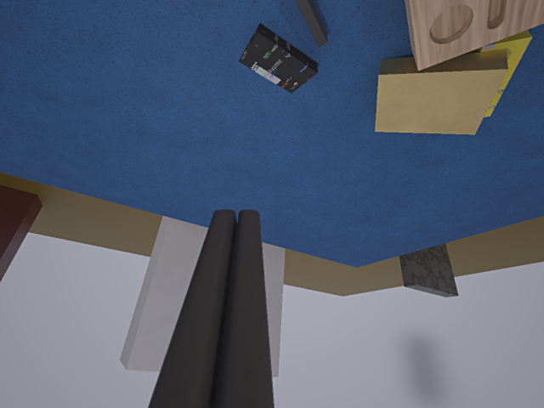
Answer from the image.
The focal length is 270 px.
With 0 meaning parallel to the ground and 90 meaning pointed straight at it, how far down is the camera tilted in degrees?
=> 29
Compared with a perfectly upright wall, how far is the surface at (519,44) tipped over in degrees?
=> 90
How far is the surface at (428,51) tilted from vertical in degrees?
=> 90
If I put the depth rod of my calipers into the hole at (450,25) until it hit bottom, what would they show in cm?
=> 1
